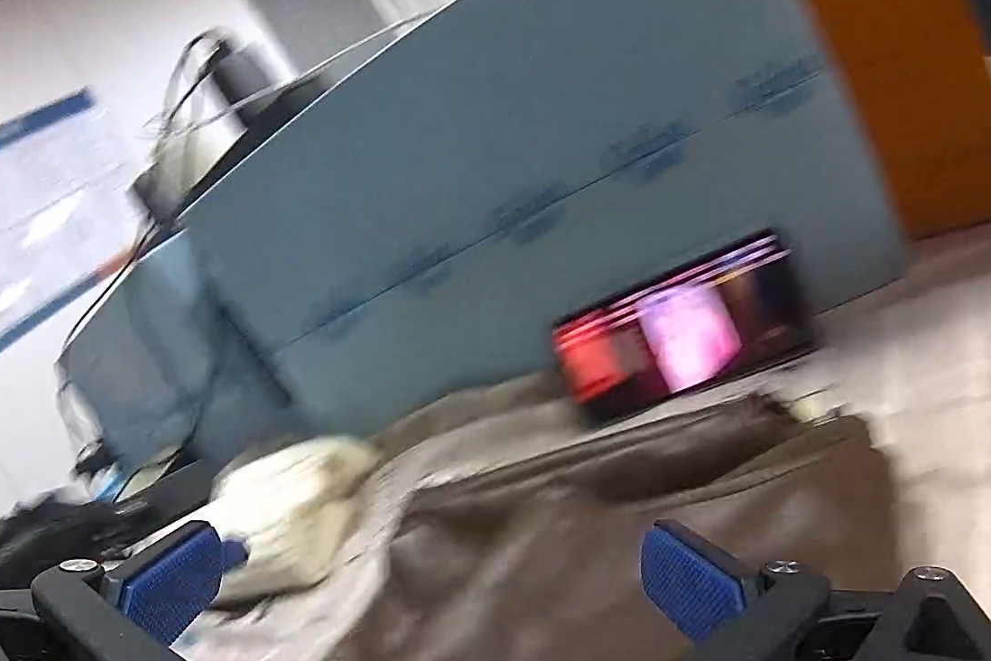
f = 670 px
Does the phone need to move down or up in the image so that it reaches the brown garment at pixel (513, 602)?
down
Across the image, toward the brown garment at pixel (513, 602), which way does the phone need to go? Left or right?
left
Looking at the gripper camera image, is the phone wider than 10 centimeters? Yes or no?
no
